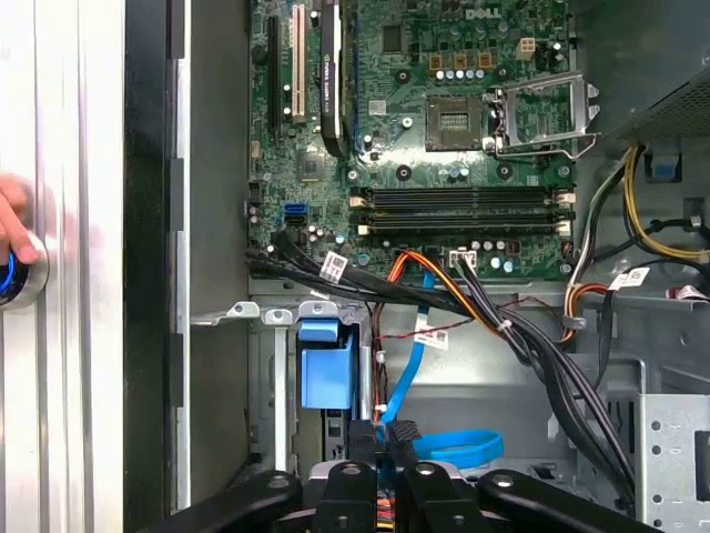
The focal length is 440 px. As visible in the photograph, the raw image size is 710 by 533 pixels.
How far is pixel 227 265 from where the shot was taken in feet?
0.959

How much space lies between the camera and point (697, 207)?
328 millimetres

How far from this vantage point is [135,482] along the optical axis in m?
0.186

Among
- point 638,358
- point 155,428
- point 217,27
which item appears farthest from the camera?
point 217,27

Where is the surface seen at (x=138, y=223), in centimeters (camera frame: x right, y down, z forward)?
(-9.2, -2.0, 18.8)

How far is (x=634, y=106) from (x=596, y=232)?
10.3 cm

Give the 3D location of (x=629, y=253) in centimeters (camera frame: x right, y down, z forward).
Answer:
(21.0, -1.3, 33.1)

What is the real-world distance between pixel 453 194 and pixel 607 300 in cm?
12.5

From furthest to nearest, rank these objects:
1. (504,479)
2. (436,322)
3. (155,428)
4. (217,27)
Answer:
(436,322)
(217,27)
(155,428)
(504,479)

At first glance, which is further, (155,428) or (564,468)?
(564,468)

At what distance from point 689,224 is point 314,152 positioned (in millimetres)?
288

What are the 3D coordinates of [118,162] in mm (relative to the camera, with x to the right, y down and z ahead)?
(-202, -94, 378)

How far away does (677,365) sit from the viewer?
211 millimetres

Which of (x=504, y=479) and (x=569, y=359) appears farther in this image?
(x=569, y=359)

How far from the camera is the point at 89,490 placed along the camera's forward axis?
14.80 inches

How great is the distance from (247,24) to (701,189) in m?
0.371

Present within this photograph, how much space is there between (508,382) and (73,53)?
18.18 inches

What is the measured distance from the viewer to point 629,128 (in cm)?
27.7

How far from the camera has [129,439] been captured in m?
0.186

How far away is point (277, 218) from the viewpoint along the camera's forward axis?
0.341 metres

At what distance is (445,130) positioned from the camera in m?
0.336

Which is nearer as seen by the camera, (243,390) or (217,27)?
(217,27)

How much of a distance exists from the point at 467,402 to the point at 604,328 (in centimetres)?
12.7
